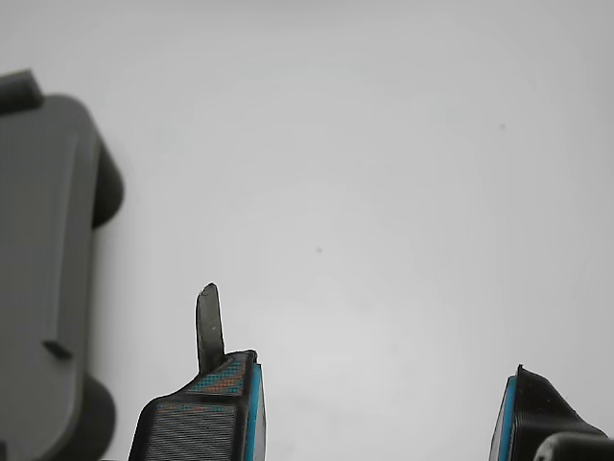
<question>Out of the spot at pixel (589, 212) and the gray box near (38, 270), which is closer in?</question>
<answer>The gray box near (38, 270)</answer>
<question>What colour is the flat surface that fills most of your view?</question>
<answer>White</answer>
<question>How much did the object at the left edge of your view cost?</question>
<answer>I can't tell from the photo what that object cost.</answer>
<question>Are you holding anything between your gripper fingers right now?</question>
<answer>No, there is nothing between my gripper fingers.</answer>
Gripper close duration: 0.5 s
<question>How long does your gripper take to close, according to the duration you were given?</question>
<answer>The gripper close duration is 0.5 s.</answer>
